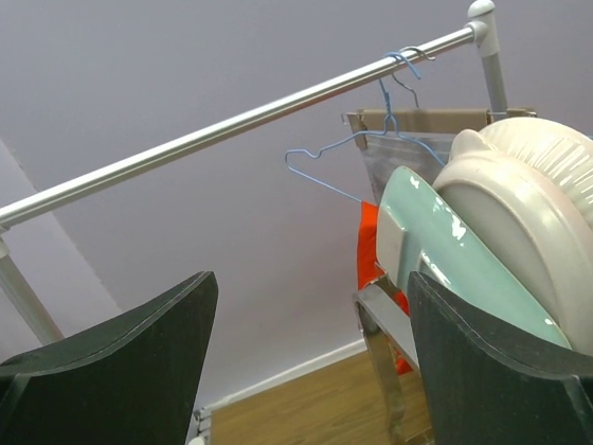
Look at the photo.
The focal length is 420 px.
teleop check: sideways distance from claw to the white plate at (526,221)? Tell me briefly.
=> 12.4 cm to the right, roughly.
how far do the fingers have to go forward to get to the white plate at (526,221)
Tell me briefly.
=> It's 7.9 cm.
